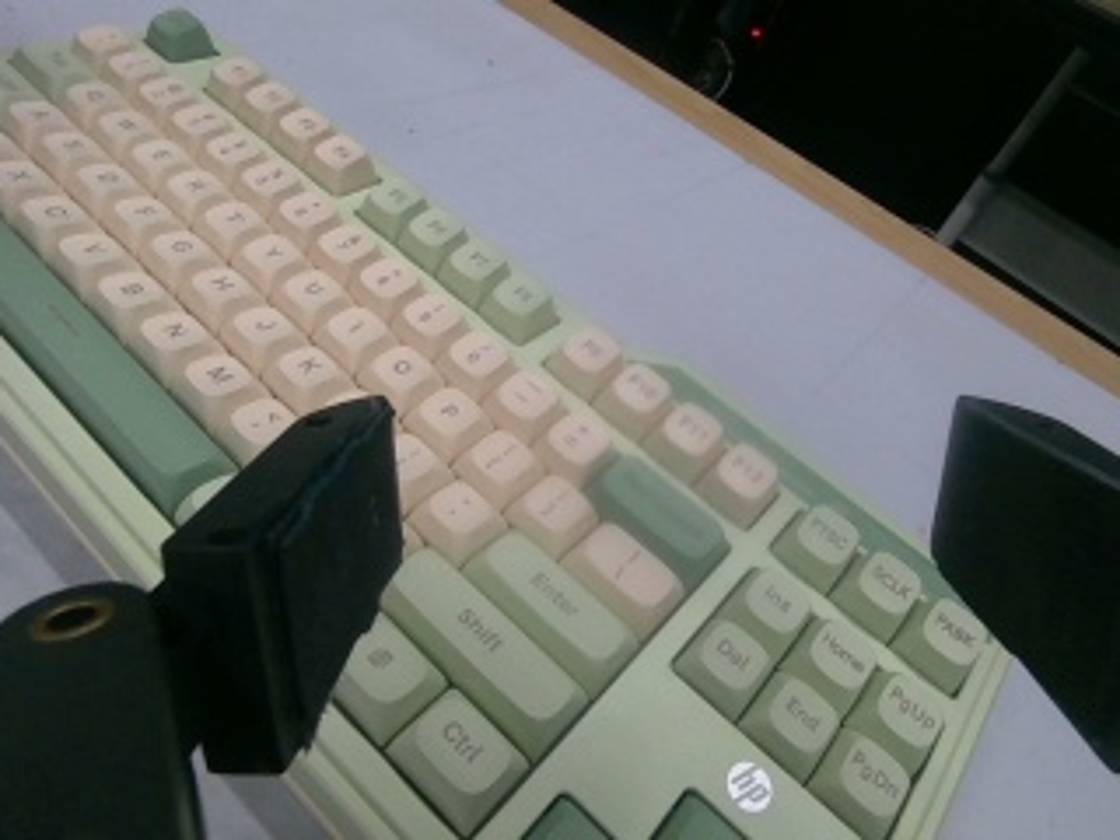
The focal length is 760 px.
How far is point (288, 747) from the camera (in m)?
0.069
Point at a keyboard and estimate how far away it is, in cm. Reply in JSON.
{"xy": [673, 656], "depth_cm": 17.6}
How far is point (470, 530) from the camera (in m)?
0.177
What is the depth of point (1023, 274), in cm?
153.0
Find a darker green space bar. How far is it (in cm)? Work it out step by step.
Pixel: (141, 428)
Edges: (42, 374), (97, 321)
Apparent span = √((97 − 42)² + (374 − 321)²) = 76 px
Real span ≈ 1.7 cm
Distance from the camera = focal length × real span / apparent span = 760 × 1.7 / 76 = 17.0 cm
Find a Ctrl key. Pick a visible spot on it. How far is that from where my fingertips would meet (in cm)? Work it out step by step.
Where the fingertips would meet: pixel (667, 464), depth ≈ 11.2 cm
Ctrl key: pixel (453, 754), depth ≈ 14.4 cm
Forward = object depth − fingertip depth = 14.4 − 11.2 = 3.2 cm
Right of the fingertips ≈ -3.8 cm
Down from the fingertips ≈ 5.7 cm
Distance = √(forward² + right² + down²) = √(3.2² + (-3.8)² + 5.7²) = 7.6 cm
